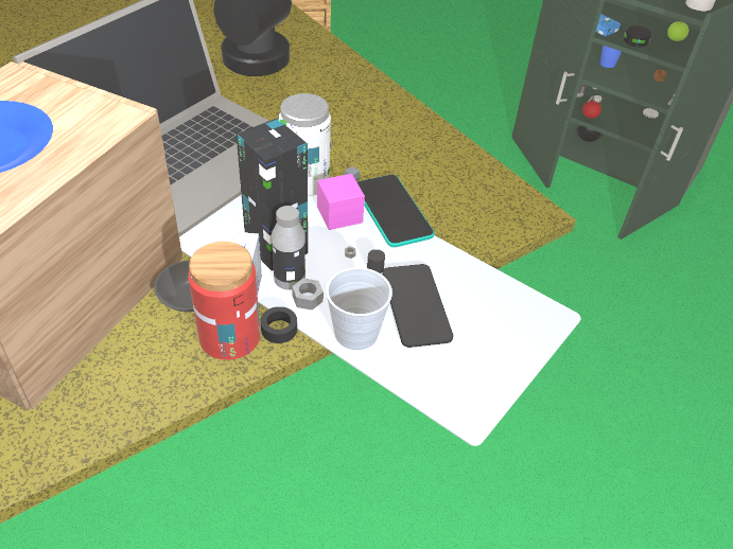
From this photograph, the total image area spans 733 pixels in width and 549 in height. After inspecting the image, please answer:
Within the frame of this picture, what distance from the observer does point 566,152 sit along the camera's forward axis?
9.355 feet

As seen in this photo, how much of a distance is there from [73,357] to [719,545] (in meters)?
1.575

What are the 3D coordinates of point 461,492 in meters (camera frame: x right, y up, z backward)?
(0.236, -0.538, -1.855)

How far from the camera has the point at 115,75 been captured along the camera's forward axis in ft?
3.954

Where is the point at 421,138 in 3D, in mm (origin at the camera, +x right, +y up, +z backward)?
(98, 242, -1340)

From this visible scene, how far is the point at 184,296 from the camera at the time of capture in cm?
104.0

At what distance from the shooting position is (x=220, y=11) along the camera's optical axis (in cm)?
139.5

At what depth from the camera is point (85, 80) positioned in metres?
1.167

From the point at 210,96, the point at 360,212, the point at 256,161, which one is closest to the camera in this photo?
the point at 256,161

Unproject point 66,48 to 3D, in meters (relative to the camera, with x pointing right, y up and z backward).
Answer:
(-0.456, 0.344, -1.130)

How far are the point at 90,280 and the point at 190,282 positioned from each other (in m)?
0.132

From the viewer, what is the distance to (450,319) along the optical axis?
103.9 centimetres

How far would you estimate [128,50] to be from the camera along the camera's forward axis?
3.980 ft

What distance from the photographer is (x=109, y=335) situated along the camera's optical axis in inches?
38.97

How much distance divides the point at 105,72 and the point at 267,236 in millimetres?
417

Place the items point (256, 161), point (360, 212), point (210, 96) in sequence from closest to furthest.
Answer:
point (256, 161) → point (360, 212) → point (210, 96)

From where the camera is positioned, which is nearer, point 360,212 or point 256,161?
point 256,161

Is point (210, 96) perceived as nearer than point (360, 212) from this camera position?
No

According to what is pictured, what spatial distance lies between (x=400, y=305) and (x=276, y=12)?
2.245 feet

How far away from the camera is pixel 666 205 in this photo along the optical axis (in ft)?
8.560

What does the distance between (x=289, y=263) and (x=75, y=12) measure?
0.955 meters

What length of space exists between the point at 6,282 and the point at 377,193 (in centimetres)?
59.8
